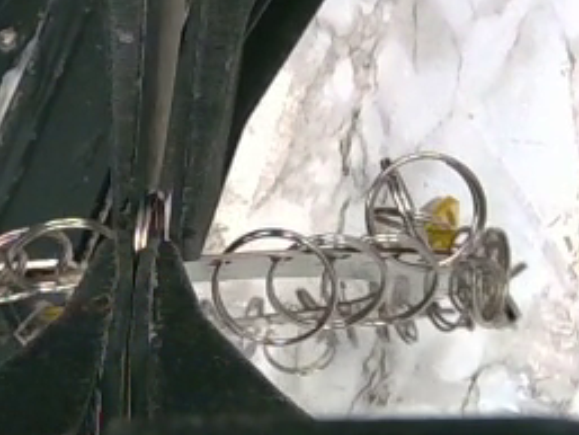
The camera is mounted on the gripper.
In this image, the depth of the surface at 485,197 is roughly 15 in.
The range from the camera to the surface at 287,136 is 16 in.
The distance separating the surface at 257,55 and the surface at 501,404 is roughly 9 in.
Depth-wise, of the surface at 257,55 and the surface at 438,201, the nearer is the surface at 257,55.
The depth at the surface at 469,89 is 15 in.
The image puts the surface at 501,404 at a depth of 14 in.
